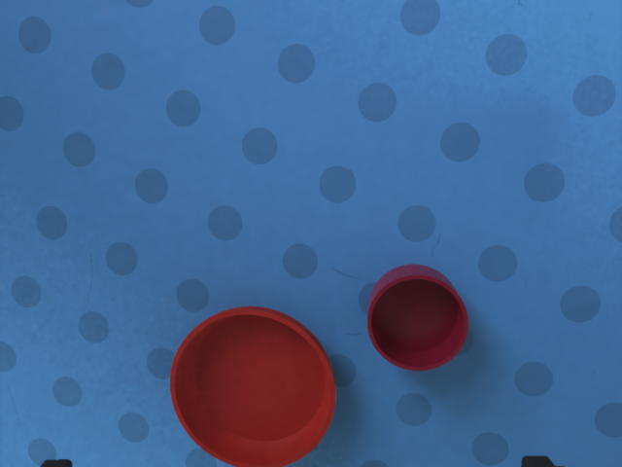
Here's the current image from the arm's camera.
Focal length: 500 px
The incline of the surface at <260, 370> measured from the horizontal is 0°.
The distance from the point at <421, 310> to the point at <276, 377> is 0.058 m.
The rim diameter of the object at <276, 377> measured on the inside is 0.056 m.
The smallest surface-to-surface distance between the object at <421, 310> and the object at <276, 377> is 0.017 m.
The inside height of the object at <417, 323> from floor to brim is 0.013 m.
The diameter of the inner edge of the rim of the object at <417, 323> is 0.029 m.
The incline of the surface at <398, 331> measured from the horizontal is 0°.
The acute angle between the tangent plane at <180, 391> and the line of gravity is 8°.
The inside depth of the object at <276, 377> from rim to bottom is 0.010 m.
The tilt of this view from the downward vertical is 11°.
